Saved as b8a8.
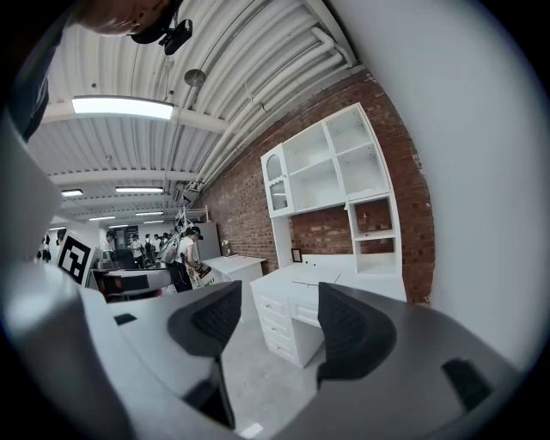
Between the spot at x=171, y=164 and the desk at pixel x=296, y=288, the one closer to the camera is the desk at pixel x=296, y=288.
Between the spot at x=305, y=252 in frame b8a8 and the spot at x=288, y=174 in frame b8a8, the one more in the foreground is the spot at x=288, y=174 in frame b8a8.
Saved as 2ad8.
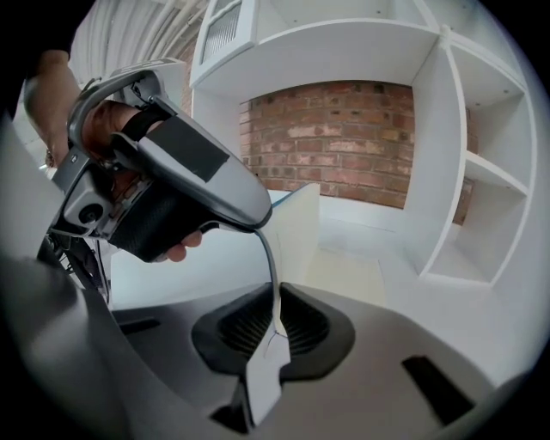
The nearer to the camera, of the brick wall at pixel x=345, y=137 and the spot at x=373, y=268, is the spot at x=373, y=268.
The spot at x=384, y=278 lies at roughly 19.6 cm from the camera.
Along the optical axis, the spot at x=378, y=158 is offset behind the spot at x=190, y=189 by 32.4 cm.
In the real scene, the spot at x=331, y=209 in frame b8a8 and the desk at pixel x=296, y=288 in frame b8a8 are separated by 76.8 cm, point to point.
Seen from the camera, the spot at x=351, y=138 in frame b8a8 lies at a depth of 89.6 cm.
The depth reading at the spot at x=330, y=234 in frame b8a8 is 119.9 cm.
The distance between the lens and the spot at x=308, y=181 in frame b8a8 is 120.3 cm.
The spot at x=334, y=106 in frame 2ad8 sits 38.1 cm from the camera.
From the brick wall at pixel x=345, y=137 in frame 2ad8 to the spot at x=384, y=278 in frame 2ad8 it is 48.2 cm.
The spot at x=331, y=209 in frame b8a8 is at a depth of 117.5 cm.
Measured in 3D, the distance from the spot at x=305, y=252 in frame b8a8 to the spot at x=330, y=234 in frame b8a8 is 36.2 cm.
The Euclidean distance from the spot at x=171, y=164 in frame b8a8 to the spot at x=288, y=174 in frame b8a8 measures 312.6 cm.
